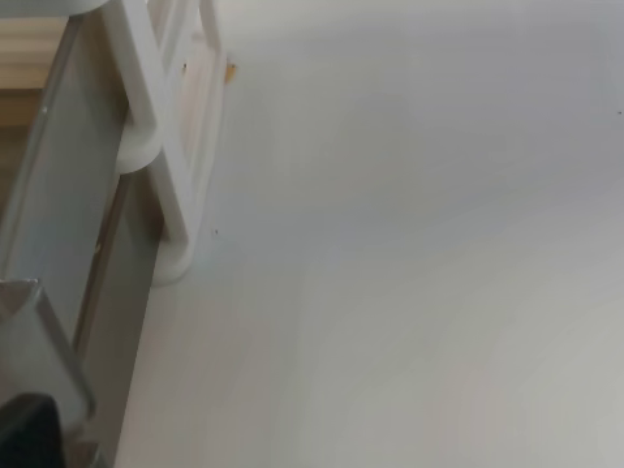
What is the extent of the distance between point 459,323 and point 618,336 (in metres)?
0.085

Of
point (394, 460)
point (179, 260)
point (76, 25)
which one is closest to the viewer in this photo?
point (76, 25)

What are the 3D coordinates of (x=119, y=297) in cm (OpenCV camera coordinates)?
(-8.9, 3.0, 37.5)

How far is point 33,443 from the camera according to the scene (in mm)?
109

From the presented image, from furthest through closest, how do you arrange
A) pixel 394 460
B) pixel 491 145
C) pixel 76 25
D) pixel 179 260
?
pixel 491 145 → pixel 179 260 → pixel 394 460 → pixel 76 25

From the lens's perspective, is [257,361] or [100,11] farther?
[257,361]

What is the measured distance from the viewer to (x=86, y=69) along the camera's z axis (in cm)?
32.8

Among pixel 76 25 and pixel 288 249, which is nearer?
pixel 76 25

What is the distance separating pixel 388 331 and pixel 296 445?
0.263 ft

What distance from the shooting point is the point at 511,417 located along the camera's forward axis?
1.312 ft

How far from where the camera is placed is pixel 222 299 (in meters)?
0.447

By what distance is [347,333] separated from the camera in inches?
17.00

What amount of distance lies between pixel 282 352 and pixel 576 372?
15.5 centimetres

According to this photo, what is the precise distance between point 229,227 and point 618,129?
266 millimetres

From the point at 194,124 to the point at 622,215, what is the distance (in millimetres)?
265

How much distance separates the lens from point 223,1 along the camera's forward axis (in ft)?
2.005

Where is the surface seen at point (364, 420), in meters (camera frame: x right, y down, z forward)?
(0.026, 0.093, 0.400)

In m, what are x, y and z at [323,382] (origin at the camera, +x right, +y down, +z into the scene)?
(0.006, 0.077, 0.414)

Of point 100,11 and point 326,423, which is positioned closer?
point 100,11

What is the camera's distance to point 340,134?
52.4 cm

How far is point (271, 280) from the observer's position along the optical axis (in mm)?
453

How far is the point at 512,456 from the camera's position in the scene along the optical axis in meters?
0.387

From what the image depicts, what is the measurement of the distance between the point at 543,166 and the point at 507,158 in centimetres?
2.3
